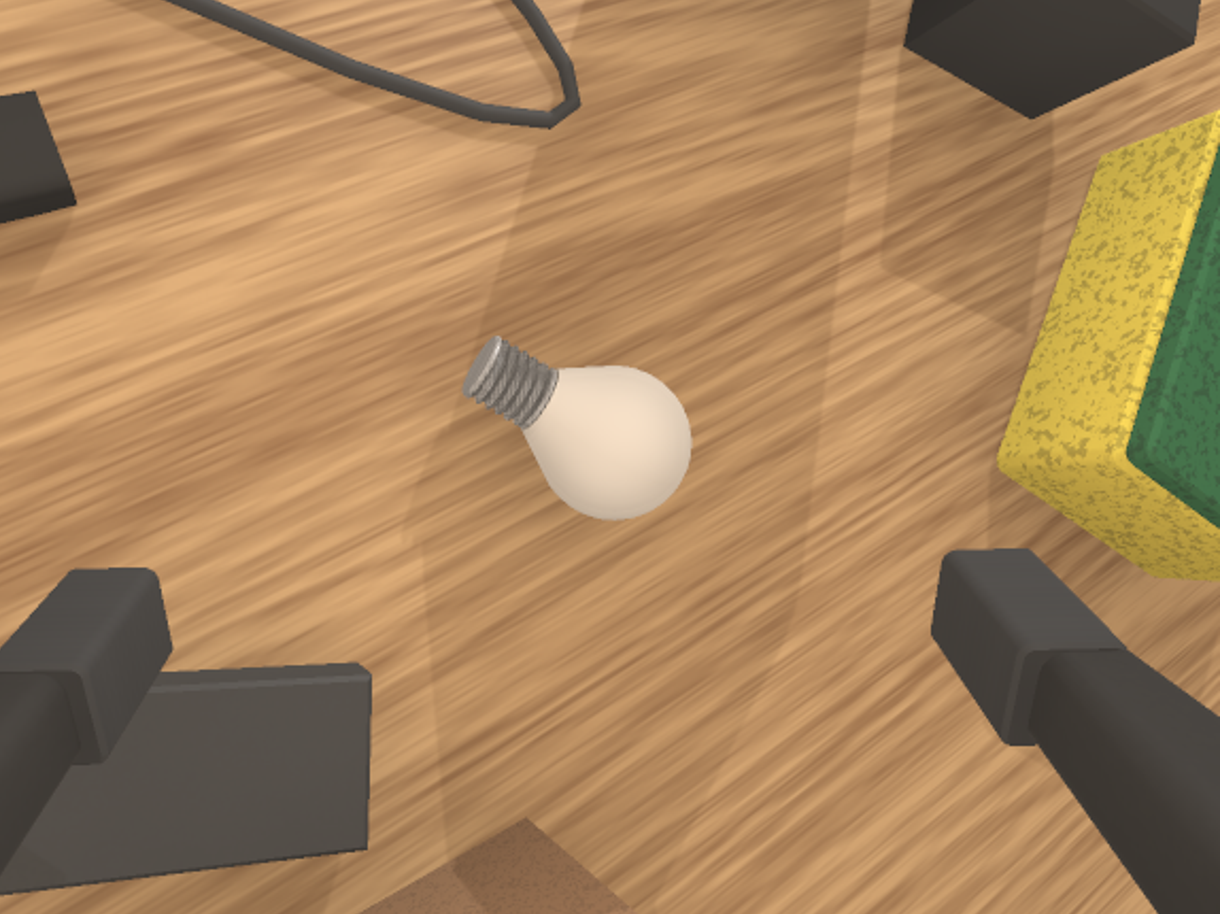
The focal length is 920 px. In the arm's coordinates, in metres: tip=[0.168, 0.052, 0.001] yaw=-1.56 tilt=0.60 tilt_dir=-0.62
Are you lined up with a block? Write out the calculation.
Block: pixel (209, 781)
Where the gripper would land if lowered straight down: (433, 575)
Error right in the image ≈ -0.037 m
Error up in the image ≈ -0.026 m
Image right, in the arm's axes = (cos(yaw), sin(yaw)) = (cos(-1.56), sin(-1.56)) = (0.011, -1.000)
Image up, in the arm's axes = (-sin(yaw), cos(yaw)) = (1.000, 0.011)
Move = error right * image right + error up * image up = -0.037 * (0.011, -1.000) + (-0.026) * (1.000, 0.011) = (-0.026, 0.037) m
Goal = tip + move = (0.168, 0.052) + (-0.026, 0.037) = (0.142, 0.089) m
Distance to move = sqrt((-0.026)^2 + 0.037^2) = 0.045 m
Lined up (within 0.02 m)? 0.045 >= 0.02, so no
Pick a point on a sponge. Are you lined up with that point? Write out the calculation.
Sponge: pixel (1133, 362)
Where the gripper would land if lowered straight down: (433, 575)
Error right in the image ≈ 0.140 m
Error up in the image ≈ 0.038 m
Image right, in the arm's axes = (cos(yaw), sin(yaw)) = (cos(-1.56), sin(-1.56)) = (0.011, -1.000)
Image up, in the arm's axes = (-sin(yaw), cos(yaw)) = (1.000, 0.011)
Move = error right * image right + error up * image up = 0.140 * (0.011, -1.000) + 0.038 * (1.000, 0.011) = (0.040, -0.140) m
Goal = tip + move = (0.168, 0.052) + (0.040, -0.140) = (0.208, -0.088) m
Distance to move = sqrt(0.040^2 + (-0.140)^2) = 0.146 m
Lined up (within 0.02 m)? 0.146 >= 0.02, so no
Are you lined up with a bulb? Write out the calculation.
Bulb: pixel (589, 428)
Where the gripper would land if lowered straight down: (433, 575)
Error right in the image ≈ 0.020 m
Error up in the image ≈ 0.025 m
Image right, in the arm's axes = (cos(yaw), sin(yaw)) = (cos(-1.56), sin(-1.56)) = (0.011, -1.000)
Image up, in the arm's axes = (-sin(yaw), cos(yaw)) = (1.000, 0.011)
Move = error right * image right + error up * image up = 0.020 * (0.011, -1.000) + 0.025 * (1.000, 0.011) = (0.025, -0.020) m
Goal = tip + move = (0.168, 0.052) + (0.025, -0.020) = (0.193, 0.032) m
Distance to move = sqrt(0.025^2 + (-0.020)^2) = 0.032 m
Lined up (within 0.02 m)? 0.032 >= 0.02, so no
